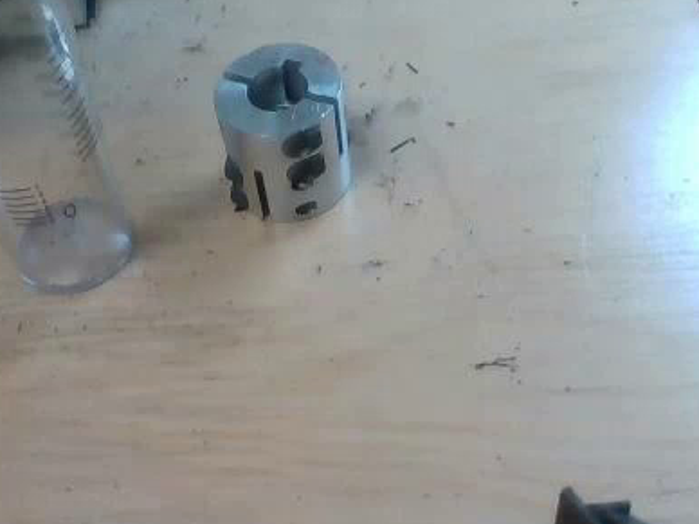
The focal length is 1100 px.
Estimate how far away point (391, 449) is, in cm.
31.1
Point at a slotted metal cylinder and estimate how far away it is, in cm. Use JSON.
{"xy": [283, 132], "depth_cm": 33.0}
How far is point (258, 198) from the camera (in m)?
0.36
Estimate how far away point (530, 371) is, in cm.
31.8
